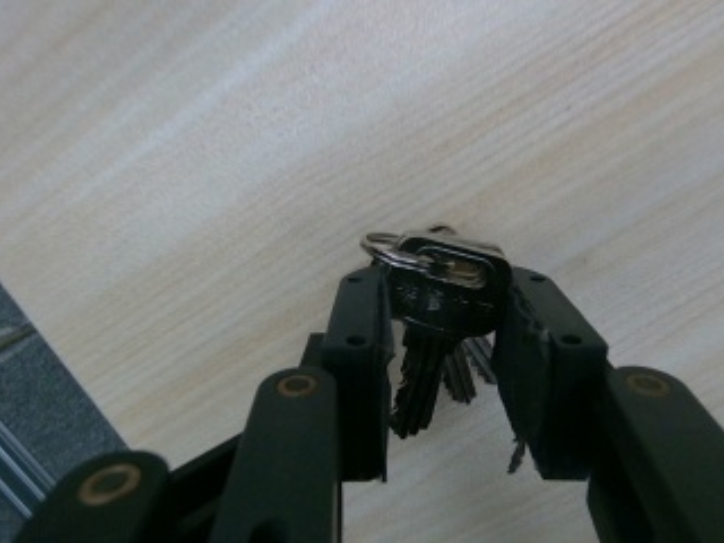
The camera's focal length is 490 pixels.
How far away does the keys near (437, 340) sit from the point where this was shot in m?

0.10 metres.

i need the depth for the spot at (378, 433)
Give it in m.

0.08 metres.

What depth does the camera see the spot at (64, 320) at in m?

0.13 metres.

Which is at a greater distance from the camera, the spot at (688, 75) or the spot at (602, 424)?

The spot at (688, 75).

Of the spot at (322, 392) and the spot at (82, 349), which lies nearer to the camera?

The spot at (322, 392).

